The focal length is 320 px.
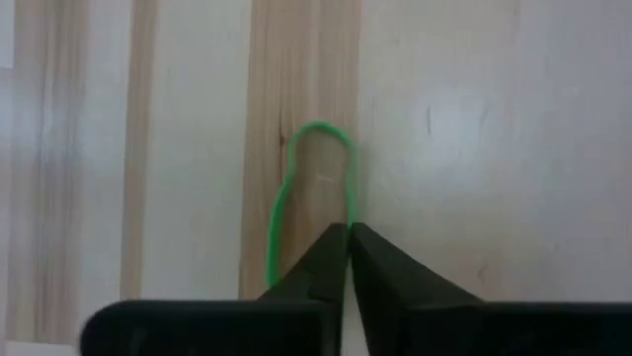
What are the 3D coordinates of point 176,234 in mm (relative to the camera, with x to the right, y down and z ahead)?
(-50, 19, 112)

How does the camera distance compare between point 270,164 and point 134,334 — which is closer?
point 134,334

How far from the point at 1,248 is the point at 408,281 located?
0.470ft

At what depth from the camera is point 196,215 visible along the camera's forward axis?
11.2cm

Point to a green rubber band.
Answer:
(314,188)

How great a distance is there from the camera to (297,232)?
0.360 feet

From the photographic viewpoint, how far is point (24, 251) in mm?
116

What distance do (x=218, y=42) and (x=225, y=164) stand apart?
0.138 ft

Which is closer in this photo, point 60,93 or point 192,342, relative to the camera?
point 192,342

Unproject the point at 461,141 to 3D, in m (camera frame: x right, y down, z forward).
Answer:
(0.048, -0.013, 0.106)

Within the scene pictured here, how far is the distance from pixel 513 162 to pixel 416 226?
38 mm

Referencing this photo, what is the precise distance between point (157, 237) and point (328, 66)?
0.084 metres

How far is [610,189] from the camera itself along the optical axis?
104 millimetres

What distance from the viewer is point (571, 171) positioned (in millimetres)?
104

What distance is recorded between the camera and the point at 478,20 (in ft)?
0.342

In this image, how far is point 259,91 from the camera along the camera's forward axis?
0.109m

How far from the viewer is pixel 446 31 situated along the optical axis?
0.344ft

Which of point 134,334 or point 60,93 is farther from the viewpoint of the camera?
point 60,93
